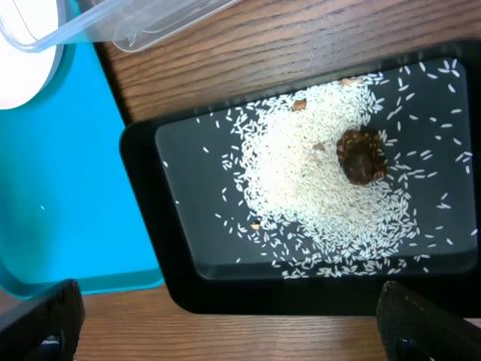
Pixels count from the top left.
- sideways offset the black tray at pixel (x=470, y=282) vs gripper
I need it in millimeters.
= right by 185
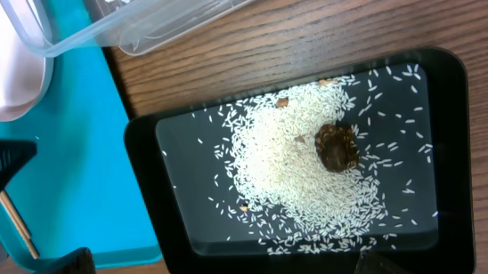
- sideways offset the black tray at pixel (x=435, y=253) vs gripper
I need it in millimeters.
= right by 184
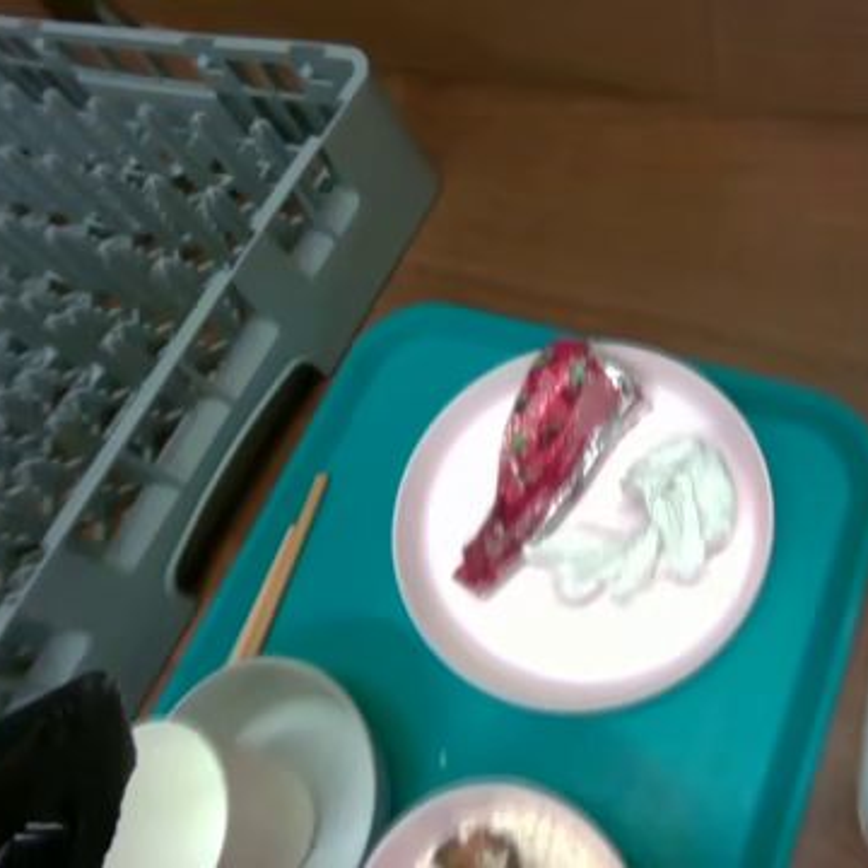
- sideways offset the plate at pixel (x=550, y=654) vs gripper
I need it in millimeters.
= right by 22
